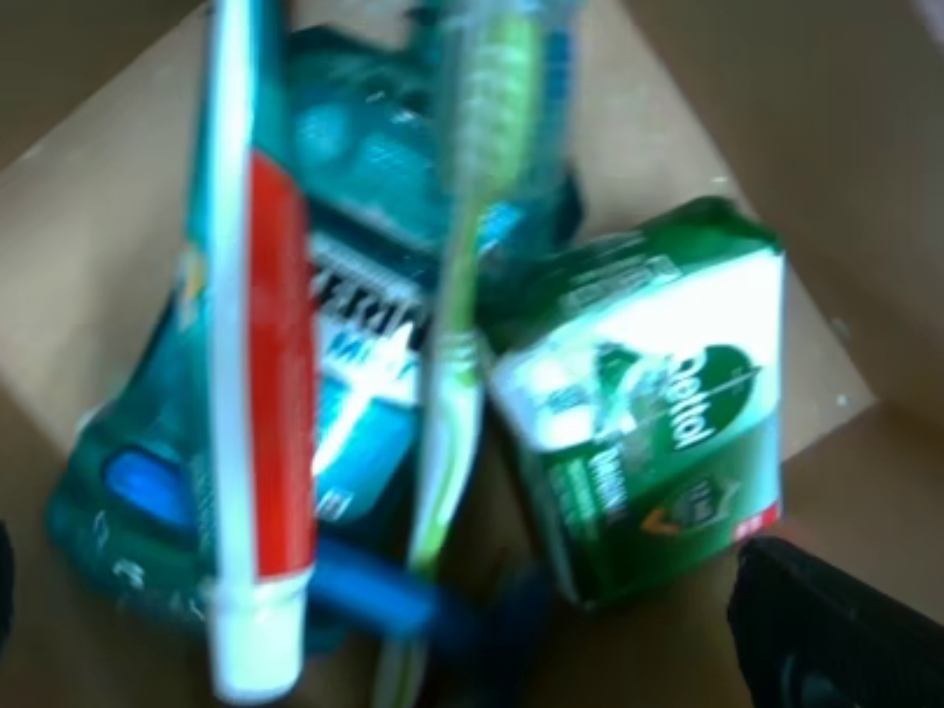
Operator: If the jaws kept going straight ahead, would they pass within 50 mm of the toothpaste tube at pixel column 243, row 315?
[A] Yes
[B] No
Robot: A
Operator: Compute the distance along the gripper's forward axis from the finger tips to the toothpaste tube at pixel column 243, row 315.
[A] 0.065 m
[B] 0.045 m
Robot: B
